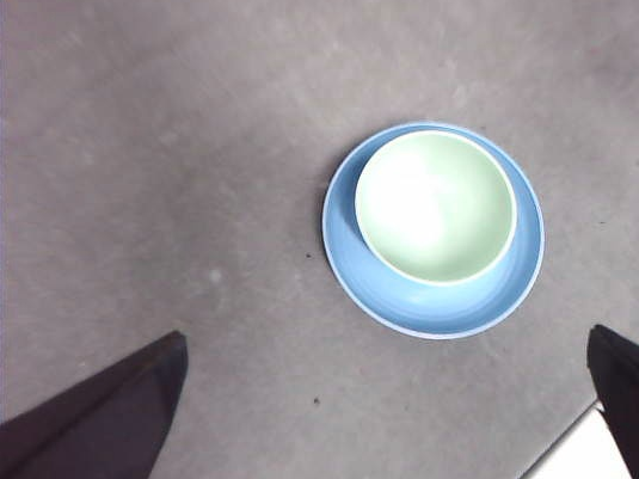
does the plate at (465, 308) fall within 61 cm of gripper tips
Format: JSON
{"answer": true}
Distance, please: fingertips to the bowl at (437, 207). (in centimeters) Format: JSON
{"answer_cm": 38.2}
